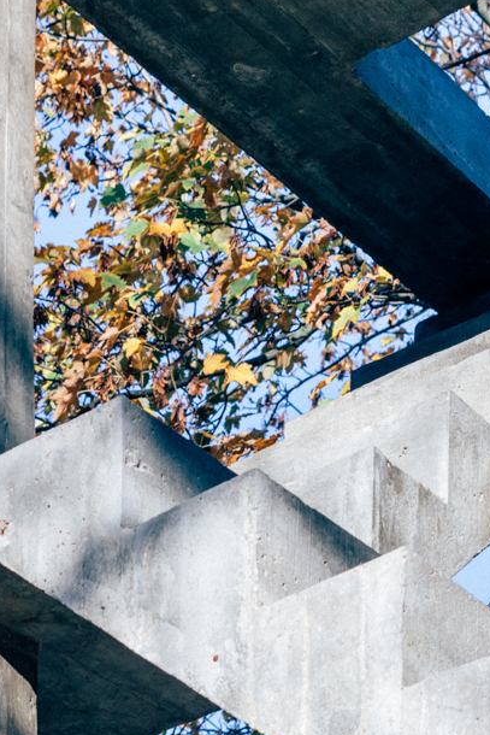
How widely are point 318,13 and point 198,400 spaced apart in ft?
21.9

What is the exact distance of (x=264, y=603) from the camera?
141 inches

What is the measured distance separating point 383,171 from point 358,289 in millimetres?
5321

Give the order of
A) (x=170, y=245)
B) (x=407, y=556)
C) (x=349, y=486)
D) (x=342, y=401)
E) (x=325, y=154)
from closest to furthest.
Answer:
(x=407, y=556) → (x=349, y=486) → (x=342, y=401) → (x=325, y=154) → (x=170, y=245)

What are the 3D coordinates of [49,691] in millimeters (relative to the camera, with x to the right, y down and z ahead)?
(-491, 812, 4566)

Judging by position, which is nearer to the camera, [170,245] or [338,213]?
[338,213]

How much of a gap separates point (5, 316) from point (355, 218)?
301 cm

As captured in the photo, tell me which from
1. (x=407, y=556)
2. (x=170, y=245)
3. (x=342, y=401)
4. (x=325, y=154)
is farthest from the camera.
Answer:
(x=170, y=245)

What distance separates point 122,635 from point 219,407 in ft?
29.1

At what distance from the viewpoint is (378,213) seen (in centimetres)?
717

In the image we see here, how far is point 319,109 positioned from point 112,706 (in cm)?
278

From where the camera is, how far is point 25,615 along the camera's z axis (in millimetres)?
4122

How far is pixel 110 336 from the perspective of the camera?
12.2m

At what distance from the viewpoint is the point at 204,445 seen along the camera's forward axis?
489 inches

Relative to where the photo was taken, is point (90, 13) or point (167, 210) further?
point (167, 210)

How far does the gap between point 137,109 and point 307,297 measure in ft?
7.85

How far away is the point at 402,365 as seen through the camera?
23.3 ft

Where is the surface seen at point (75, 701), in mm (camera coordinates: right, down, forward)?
(-431, 847, 4606)

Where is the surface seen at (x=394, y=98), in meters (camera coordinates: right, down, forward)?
(0.54, -0.97, 6.63)

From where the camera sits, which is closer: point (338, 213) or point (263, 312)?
point (338, 213)

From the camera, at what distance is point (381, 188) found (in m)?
7.02

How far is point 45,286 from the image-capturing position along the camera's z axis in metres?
12.9

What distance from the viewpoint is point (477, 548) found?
4.77 meters
